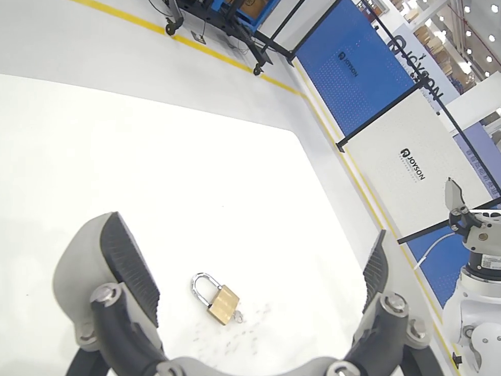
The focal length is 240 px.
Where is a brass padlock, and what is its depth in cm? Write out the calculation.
Location: (223, 305)
Opposite edges: (194, 275), (241, 322)
Size in the image = sqrt((241 - 194)**2 + (322 - 275)**2) = 66 px
Actual size ~ 9.8 cm
Distance from the camera = focal length * actual size / size in the image = 240 * 9.8 / 66 = 35.6 cm
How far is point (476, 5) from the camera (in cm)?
419.1
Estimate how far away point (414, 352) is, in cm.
7.8
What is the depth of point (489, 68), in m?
4.667
